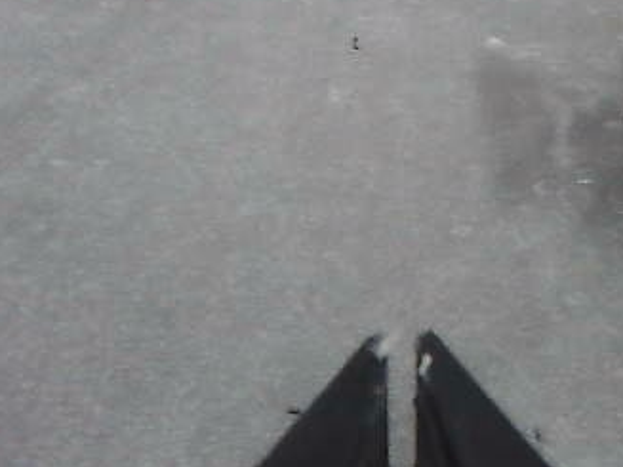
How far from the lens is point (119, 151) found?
37.5 centimetres

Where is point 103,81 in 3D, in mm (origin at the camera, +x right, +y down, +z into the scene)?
(-99, -74, 424)

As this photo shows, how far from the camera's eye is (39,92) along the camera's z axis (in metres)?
0.415

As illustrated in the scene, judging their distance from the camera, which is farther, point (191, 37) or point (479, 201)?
point (191, 37)

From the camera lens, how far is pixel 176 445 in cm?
25.6

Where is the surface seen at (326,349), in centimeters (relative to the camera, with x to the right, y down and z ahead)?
(0.5, 3.7, 28.4)

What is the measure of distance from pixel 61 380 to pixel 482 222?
16.1 cm

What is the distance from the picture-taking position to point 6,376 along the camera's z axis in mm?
278

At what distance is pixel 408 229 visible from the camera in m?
0.333

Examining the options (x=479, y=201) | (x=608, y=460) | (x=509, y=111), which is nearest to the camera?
(x=608, y=460)

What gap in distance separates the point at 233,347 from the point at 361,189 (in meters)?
0.098

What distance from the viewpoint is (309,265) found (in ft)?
1.037

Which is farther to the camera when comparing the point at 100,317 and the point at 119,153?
the point at 119,153

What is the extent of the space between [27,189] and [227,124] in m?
0.088

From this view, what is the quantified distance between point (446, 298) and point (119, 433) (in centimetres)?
11.5

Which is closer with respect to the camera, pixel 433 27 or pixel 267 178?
pixel 267 178

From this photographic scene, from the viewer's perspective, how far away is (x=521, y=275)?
311mm

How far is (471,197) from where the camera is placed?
349 mm

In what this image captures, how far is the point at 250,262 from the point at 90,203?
2.87 inches

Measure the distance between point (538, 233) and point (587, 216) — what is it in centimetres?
2.5

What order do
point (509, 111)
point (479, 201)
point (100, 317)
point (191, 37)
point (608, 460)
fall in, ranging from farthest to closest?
point (191, 37) → point (509, 111) → point (479, 201) → point (100, 317) → point (608, 460)

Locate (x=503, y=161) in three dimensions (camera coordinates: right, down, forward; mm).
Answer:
(84, -31, 371)

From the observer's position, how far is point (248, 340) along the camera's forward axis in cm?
28.8
